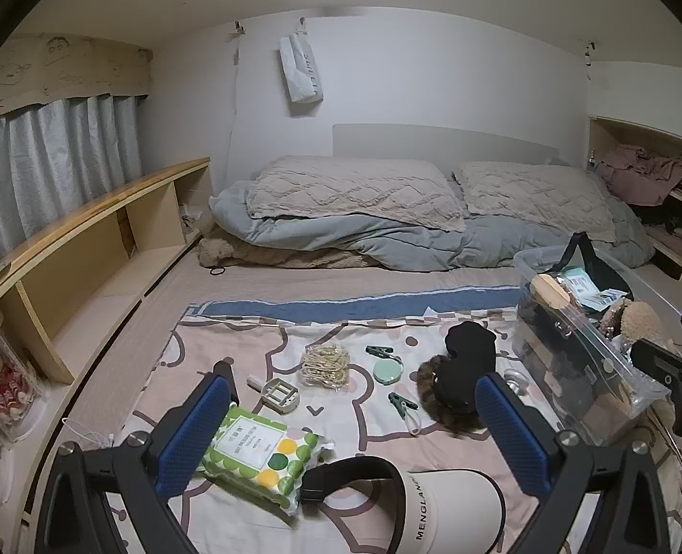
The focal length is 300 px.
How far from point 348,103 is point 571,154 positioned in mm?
1195

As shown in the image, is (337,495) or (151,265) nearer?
(337,495)

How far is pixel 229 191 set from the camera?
0.889 m

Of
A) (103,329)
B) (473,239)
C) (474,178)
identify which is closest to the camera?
(103,329)

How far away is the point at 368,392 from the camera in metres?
0.458

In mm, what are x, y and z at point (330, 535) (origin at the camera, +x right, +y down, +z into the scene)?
(-16, 302, 247)

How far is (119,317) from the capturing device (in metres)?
0.603

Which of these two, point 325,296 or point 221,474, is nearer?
point 221,474

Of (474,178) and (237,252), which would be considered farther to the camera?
(474,178)

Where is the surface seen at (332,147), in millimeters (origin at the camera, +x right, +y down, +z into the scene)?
(-41, -558, 1177)

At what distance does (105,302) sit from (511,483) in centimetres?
102.9

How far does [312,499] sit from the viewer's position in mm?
277

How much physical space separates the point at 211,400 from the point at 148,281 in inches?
34.52

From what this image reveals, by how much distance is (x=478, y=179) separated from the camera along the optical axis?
3.101 feet

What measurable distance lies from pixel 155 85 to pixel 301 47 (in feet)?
2.434

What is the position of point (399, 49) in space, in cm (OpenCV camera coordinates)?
(23.7, -97.3, 95.9)

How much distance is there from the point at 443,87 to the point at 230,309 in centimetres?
120.4

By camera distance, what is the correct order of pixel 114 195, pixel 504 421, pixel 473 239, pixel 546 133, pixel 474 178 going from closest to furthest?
1. pixel 504 421
2. pixel 114 195
3. pixel 473 239
4. pixel 474 178
5. pixel 546 133

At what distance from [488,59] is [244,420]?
1550 mm

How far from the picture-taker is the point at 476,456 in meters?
0.322

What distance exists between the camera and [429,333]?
1.829ft

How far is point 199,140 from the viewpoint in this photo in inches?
44.89

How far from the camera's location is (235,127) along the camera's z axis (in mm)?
1123
